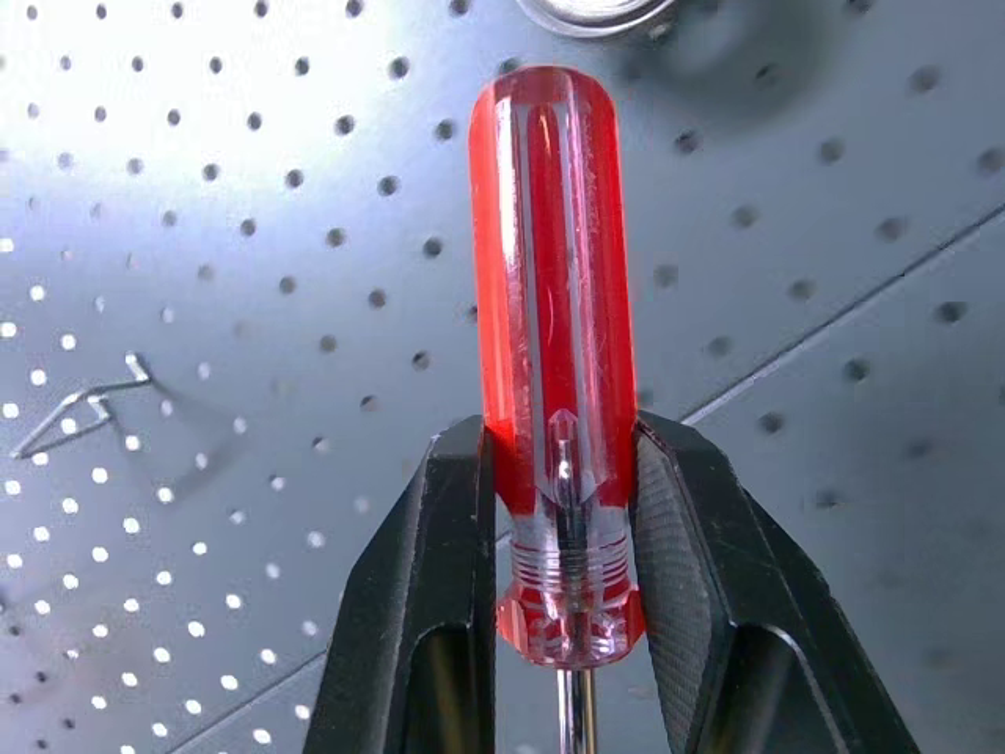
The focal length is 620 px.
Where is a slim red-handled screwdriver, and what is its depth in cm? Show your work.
Position in the image: (545, 179)
Edges: (484, 415), (634, 406)
Span in the image = √((634 - 484)² + (415 - 406)²) = 150 px
Actual span ≈ 2.3 cm
Depth = focal length · actual span / span in the image = 620 · 2.3 / 150 = 9.5 cm
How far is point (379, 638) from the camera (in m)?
0.061
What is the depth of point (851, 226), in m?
0.165
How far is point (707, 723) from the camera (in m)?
0.064
